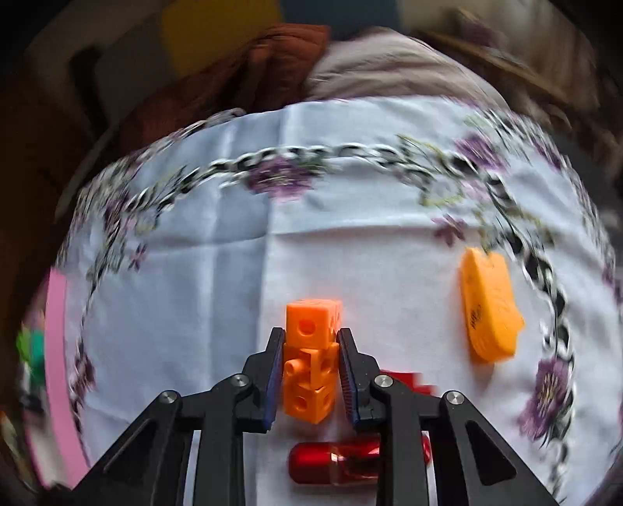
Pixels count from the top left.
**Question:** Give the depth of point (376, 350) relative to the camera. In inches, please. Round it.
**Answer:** 5 inches

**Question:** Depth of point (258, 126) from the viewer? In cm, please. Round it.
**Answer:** 24 centimetres

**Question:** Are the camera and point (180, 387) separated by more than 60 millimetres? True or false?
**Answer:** true

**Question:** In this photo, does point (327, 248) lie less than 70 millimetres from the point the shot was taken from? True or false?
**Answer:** false

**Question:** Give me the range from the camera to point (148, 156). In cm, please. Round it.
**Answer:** 27 centimetres

